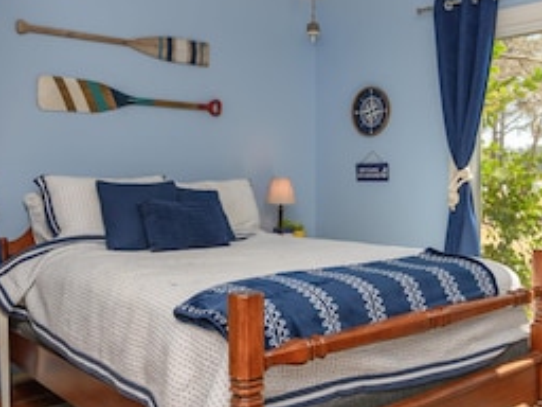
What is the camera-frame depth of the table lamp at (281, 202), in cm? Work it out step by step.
Opposite edges: (280, 177), (280, 233)
True span across the view ≈ 40.3 cm
Span in pixels = 233 - 177 = 56 px
Focal length ≈ 630 px
Distance = focal length × true span / span in pixels = 630 × 40.3 / 56 = 453.4 cm
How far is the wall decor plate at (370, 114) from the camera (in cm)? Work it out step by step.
Opposite edges: (370, 85), (370, 136)
True span across the view ≈ 37.1 cm
Span in pixels = 136 - 85 = 51 px
Distance = focal length × true span / span in pixels = 630 × 37.1 / 51 = 458.3 cm
